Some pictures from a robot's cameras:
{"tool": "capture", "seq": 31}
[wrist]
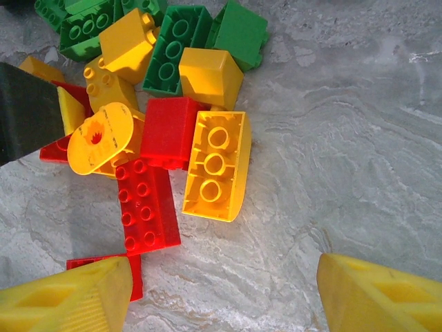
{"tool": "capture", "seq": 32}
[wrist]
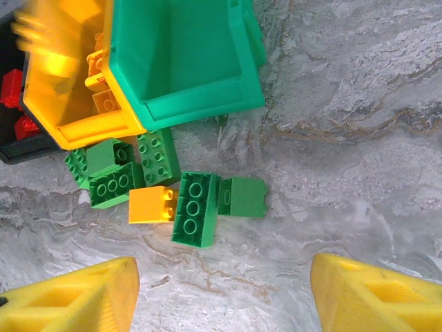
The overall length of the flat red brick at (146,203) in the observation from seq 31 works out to 0.061 m.
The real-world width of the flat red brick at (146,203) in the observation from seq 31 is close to 0.036 m.
